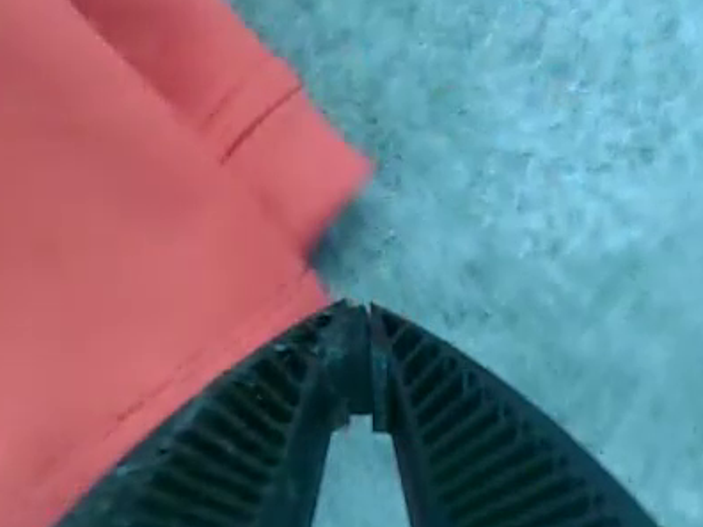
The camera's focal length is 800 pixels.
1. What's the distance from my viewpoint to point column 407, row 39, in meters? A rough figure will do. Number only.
0.16
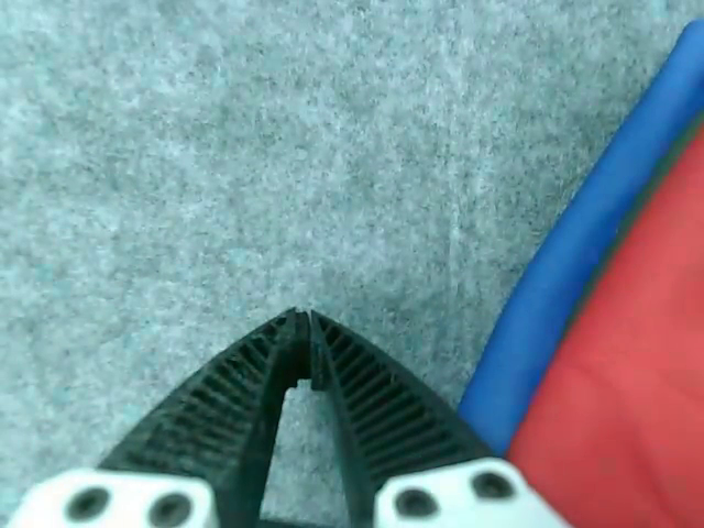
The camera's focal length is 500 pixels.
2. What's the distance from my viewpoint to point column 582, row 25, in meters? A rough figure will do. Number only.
0.14
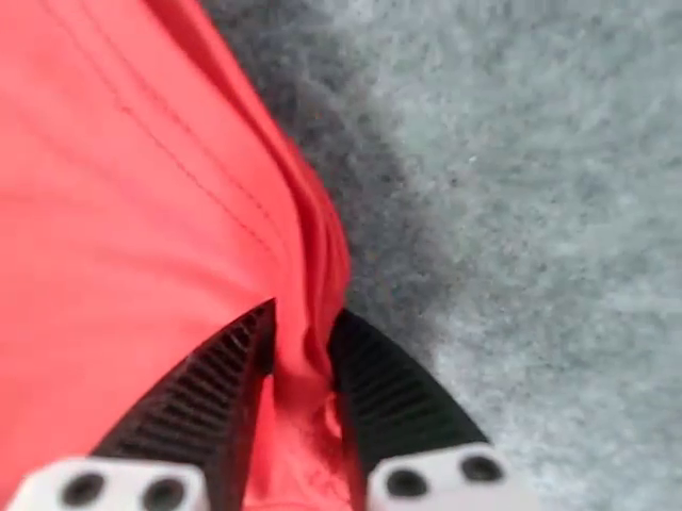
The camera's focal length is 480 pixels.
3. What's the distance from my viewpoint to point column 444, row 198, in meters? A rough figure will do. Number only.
0.11
